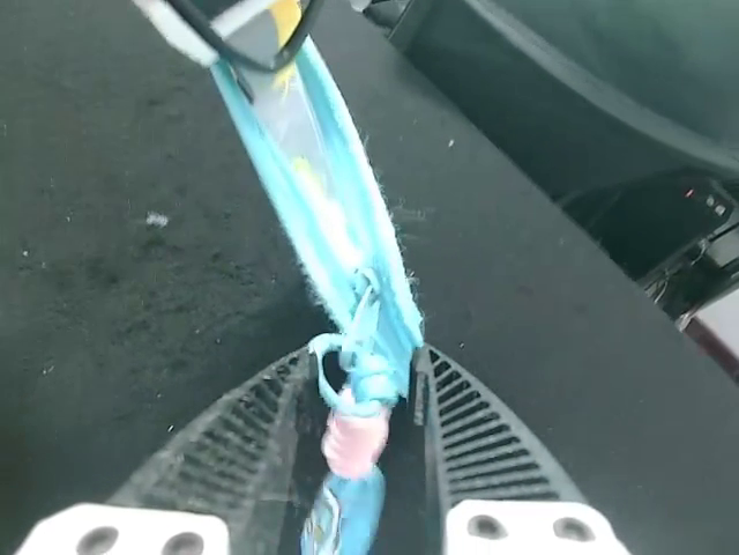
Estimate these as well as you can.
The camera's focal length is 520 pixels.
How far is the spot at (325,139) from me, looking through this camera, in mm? Its depth is about 149 millimeters.
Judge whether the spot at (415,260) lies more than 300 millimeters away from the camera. yes
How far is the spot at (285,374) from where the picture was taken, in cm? 12.1 centimeters.
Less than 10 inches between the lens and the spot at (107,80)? no
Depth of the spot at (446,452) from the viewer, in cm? Estimated at 9.3 centimeters.
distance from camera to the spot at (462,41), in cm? The depth is 54.3 centimeters.
